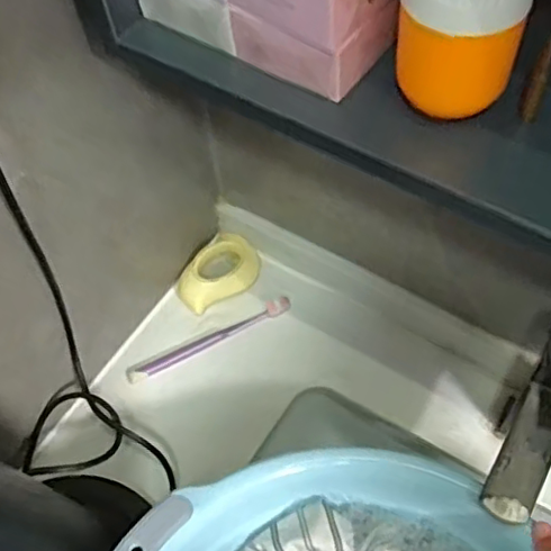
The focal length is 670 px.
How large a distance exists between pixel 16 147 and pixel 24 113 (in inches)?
1.03

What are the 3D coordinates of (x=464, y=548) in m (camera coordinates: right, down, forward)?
(0.158, 0.227, 0.525)

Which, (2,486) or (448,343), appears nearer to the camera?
(2,486)

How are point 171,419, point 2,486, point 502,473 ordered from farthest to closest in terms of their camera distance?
1. point 171,419
2. point 2,486
3. point 502,473

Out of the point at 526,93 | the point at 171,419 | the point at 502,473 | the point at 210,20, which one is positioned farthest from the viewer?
the point at 171,419

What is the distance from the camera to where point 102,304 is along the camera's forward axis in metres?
0.69

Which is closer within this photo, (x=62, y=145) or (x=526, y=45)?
(x=526, y=45)

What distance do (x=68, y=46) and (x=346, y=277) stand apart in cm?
39.6

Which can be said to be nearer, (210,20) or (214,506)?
(210,20)

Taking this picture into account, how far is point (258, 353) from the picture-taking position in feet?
2.35

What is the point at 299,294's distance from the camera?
763 mm

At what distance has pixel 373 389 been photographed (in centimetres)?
68.1

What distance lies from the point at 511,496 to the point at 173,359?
38.7 centimetres

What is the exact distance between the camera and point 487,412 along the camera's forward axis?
66.9 centimetres

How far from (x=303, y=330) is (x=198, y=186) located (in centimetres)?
18.6

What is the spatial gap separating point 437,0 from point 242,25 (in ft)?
0.43

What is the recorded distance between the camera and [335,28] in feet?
1.25

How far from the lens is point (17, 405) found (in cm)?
62.1

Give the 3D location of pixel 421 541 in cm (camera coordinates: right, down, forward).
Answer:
(12.3, 22.4, 53.2)

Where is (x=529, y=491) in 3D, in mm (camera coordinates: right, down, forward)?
(197, 168, 493)

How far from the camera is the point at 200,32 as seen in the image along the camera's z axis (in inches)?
17.87

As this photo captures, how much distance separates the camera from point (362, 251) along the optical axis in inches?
26.70

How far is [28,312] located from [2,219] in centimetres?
10.2
